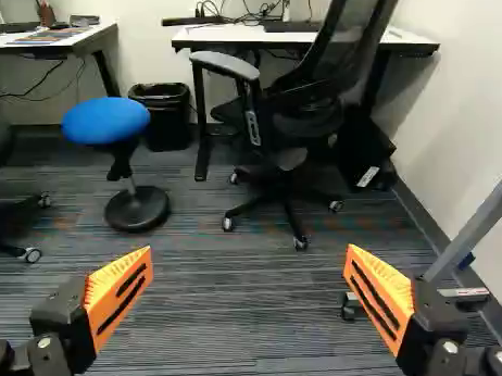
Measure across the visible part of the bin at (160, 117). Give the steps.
Real size ~ 47.1 cm
Endpoints: (158, 82), (163, 151)
Apparent size = sqrt((163 - 158)**2 + (151 - 82)**2) = 69 px
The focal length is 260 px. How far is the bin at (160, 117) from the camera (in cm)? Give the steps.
Distance = focal length * real size / apparent size = 260 * 47.1 / 69 = 177.5 cm
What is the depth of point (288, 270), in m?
1.16
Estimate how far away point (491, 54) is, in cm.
96.0
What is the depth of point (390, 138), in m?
1.61
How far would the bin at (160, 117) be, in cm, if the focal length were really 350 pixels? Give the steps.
Distance = focal length * real size / apparent size = 350 * 47.1 / 69 = 238.9 cm
